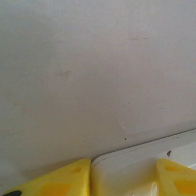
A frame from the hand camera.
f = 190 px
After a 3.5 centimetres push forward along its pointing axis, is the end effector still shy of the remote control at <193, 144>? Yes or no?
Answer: no
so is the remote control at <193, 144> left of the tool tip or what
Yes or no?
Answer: no
